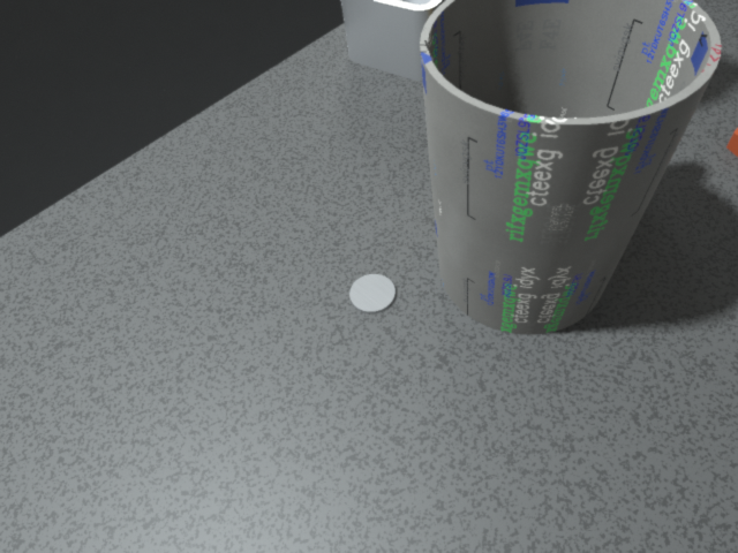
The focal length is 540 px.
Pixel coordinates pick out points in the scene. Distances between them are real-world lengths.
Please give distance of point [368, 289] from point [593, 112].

12.4 cm

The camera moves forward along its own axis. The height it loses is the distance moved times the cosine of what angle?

37°

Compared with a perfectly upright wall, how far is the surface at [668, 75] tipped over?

2°

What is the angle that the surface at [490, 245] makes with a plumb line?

3°

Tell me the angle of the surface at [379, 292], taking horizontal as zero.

0°

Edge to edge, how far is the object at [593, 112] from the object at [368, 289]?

2.2 cm

